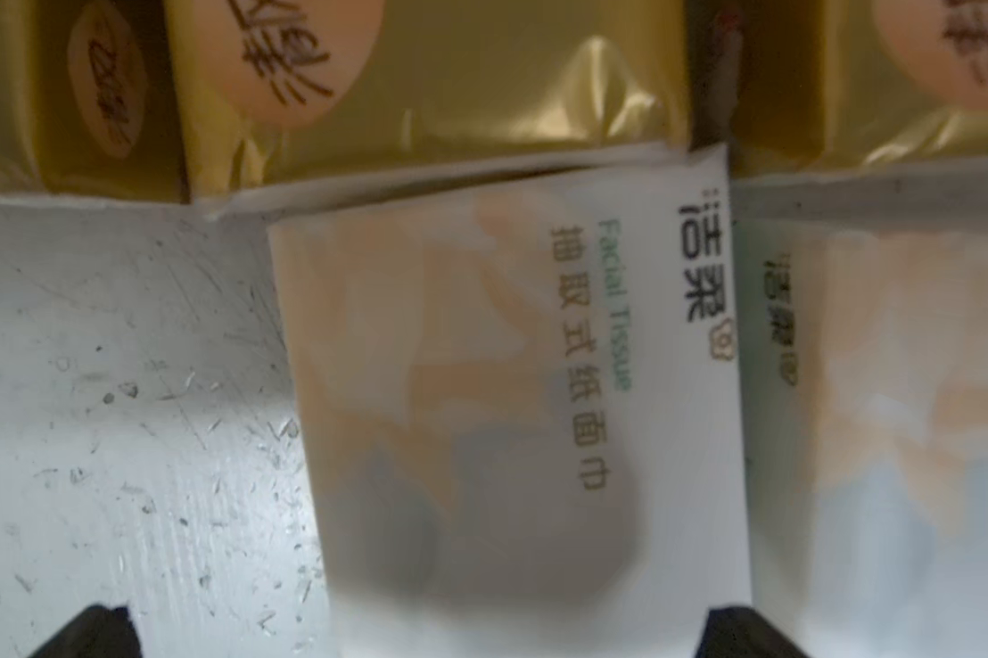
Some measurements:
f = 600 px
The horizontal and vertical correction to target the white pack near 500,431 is 16 millimetres right and 15 millimetres up.
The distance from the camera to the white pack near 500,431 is 115 millimetres.
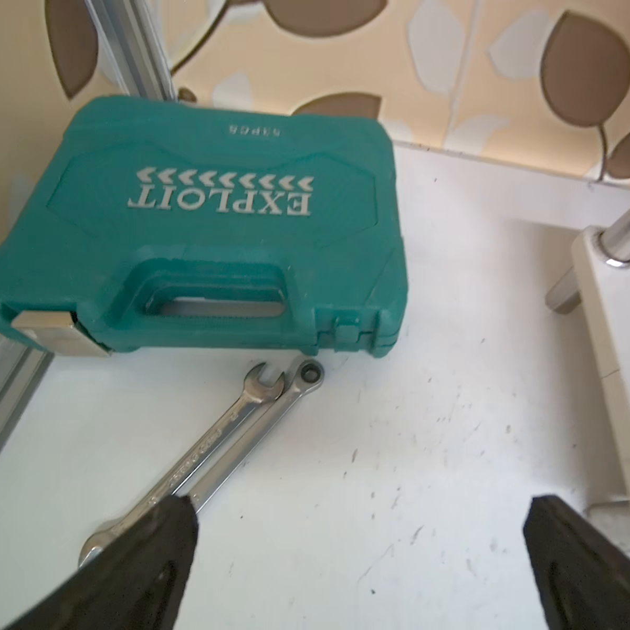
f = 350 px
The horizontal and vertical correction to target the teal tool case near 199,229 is 103 millimetres left and 32 millimetres up.
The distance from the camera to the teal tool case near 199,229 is 222 millimetres.
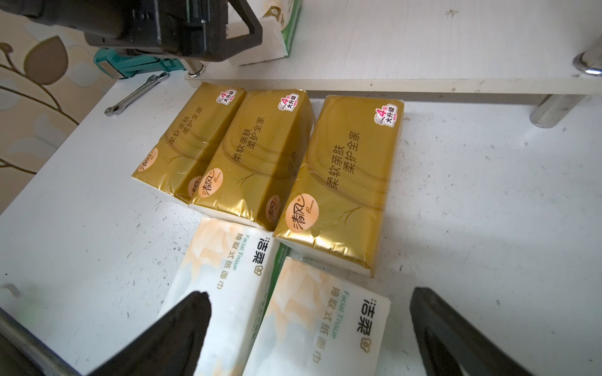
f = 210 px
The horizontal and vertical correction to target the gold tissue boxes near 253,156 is 55 millimetres left and 14 millimetres up.
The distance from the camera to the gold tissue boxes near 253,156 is 217 millimetres.
